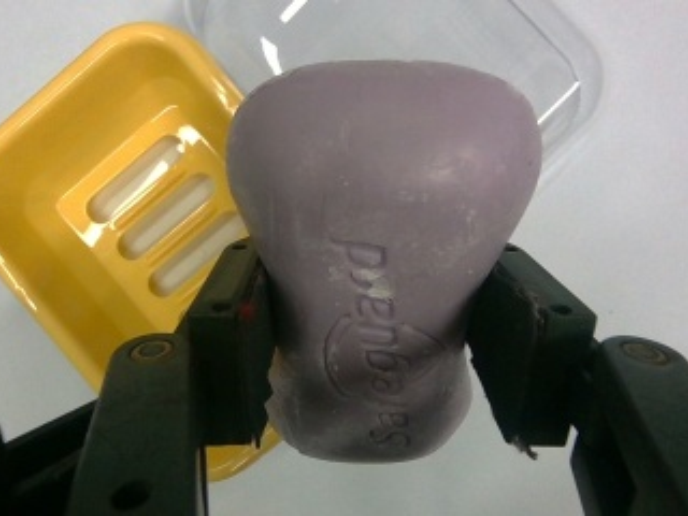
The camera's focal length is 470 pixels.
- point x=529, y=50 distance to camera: 6.8 in
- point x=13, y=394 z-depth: 6.9 in
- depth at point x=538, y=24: 6.8 in
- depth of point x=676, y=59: 6.9 in
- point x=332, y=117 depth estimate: 2.7 in
